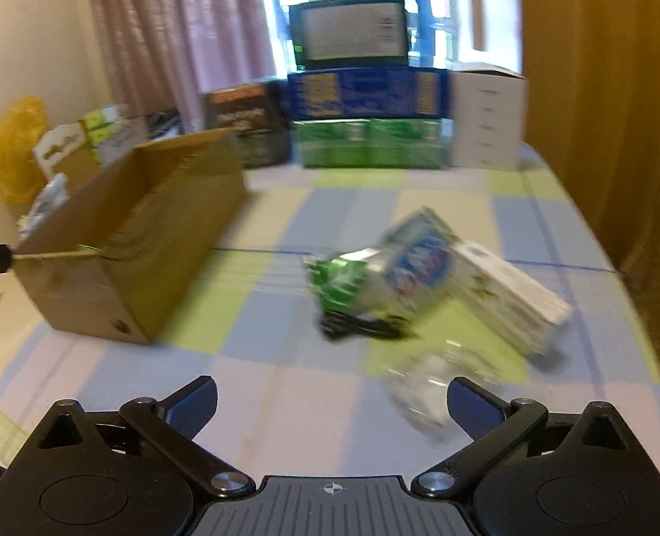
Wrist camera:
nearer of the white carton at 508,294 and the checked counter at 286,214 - the white carton
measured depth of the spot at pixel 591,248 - 38.3 cm
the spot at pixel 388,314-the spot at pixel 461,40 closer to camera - the spot at pixel 388,314
